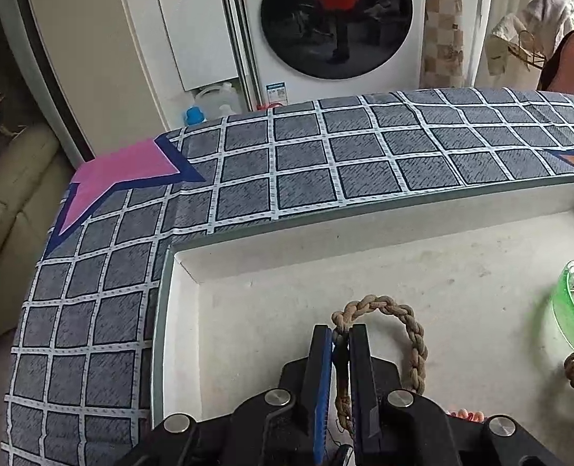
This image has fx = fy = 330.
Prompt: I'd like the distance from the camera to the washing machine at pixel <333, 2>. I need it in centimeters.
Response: 83.5

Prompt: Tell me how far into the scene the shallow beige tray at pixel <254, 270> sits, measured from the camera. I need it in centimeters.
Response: 17.3

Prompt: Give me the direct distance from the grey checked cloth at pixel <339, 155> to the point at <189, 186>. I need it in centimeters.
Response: 11.7

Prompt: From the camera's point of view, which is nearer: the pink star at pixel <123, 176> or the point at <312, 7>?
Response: pink star at pixel <123, 176>

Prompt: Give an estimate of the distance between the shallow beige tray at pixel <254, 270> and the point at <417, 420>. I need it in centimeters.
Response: 12.5

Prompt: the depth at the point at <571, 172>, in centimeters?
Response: 18.7

